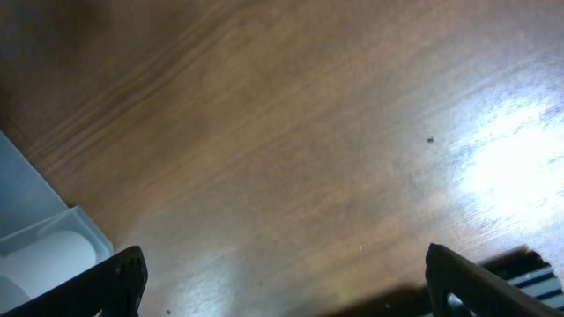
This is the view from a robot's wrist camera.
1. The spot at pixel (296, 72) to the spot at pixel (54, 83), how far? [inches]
9.6
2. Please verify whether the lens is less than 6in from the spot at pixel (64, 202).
No
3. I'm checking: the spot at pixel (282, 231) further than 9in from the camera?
Yes
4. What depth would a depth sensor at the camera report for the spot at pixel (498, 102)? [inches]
9.2
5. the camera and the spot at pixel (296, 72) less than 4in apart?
No
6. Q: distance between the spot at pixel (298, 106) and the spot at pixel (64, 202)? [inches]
11.4
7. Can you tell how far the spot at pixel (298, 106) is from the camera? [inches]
10.1
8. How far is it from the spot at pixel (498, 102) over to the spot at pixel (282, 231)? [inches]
8.8
